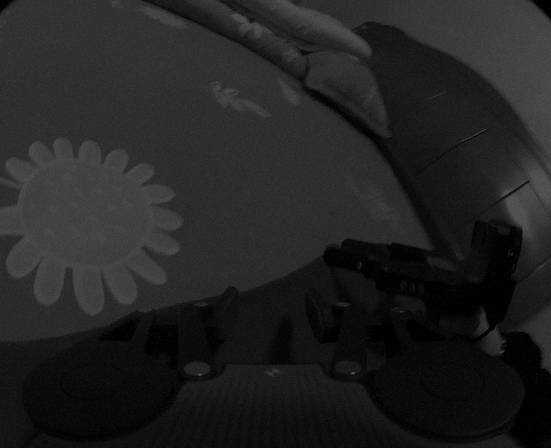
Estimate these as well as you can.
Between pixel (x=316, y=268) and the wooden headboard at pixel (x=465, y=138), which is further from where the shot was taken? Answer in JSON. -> {"value": "wooden headboard at pixel (x=465, y=138)"}
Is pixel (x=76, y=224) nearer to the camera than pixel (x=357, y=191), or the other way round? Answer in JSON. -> {"value": "pixel (x=76, y=224)"}
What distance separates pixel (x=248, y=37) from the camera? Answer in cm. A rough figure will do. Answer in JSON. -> {"value_cm": 64}
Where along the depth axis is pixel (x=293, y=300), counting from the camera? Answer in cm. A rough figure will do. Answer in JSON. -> {"value_cm": 21}
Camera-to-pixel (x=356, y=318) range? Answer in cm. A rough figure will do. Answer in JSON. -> {"value_cm": 9}
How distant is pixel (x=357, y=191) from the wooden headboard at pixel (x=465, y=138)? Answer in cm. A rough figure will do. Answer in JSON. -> {"value_cm": 65}
